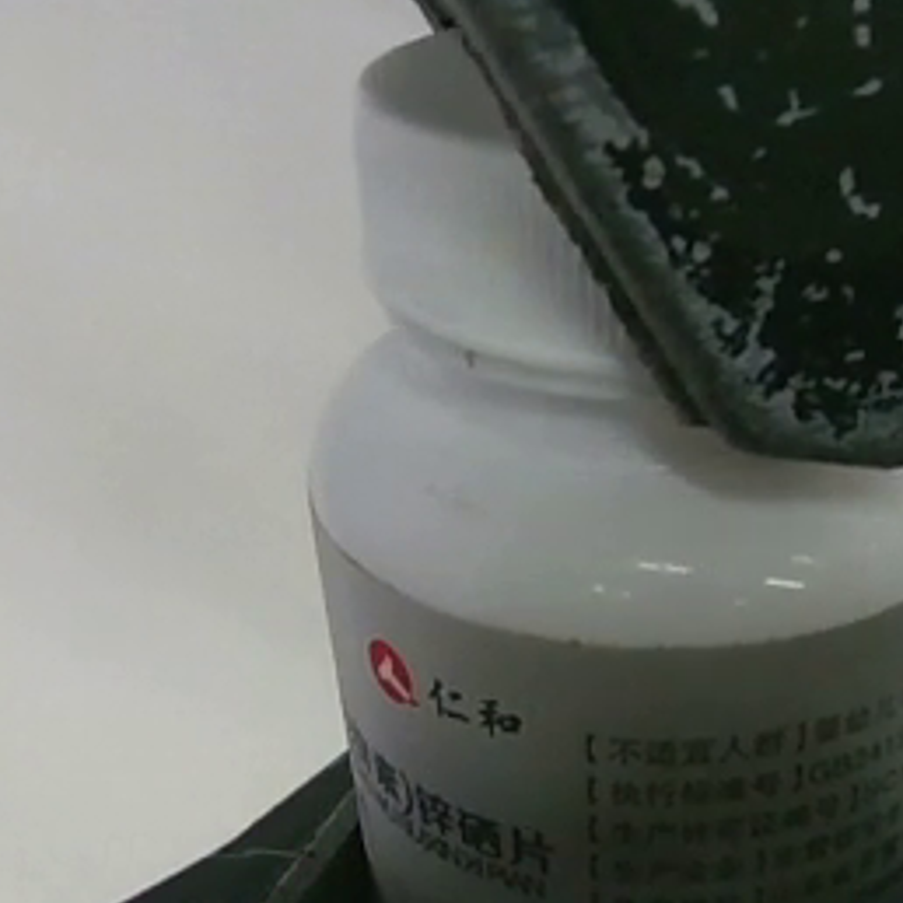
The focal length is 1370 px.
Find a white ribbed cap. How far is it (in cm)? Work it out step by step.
Location: (470, 257)
Opposite edges: (364, 70), (532, 369)
Size in the image = √((532 − 364)² + (369 − 70)²) = 343 px
Actual size ≈ 2.1 cm
Depth = focal length × actual size / size in the image = 1370 × 2.1 / 343 = 8.4 cm
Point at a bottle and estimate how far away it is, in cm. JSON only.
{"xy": [656, 673], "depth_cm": 8.2}
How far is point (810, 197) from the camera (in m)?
0.066
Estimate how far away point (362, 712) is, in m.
0.096
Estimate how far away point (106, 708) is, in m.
0.303
